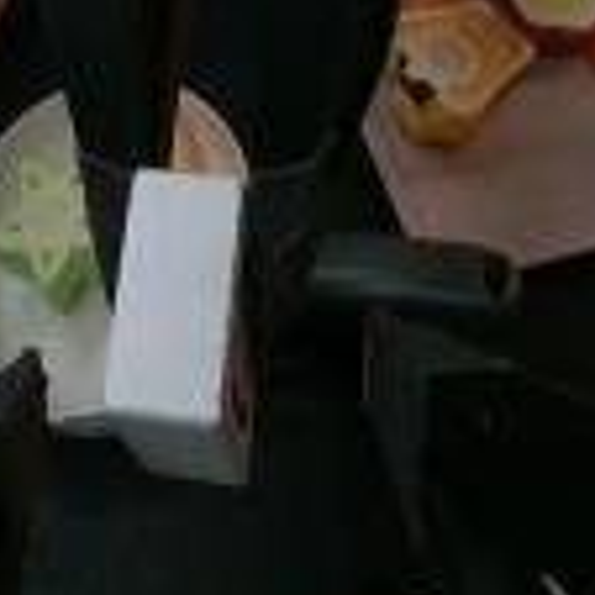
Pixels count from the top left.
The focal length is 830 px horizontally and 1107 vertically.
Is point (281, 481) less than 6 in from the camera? No.
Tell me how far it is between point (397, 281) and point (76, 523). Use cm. ~13.5 cm.
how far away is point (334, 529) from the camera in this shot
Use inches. ~11.7 in.
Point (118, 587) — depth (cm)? ~29.2 cm.
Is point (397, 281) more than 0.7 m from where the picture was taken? No.
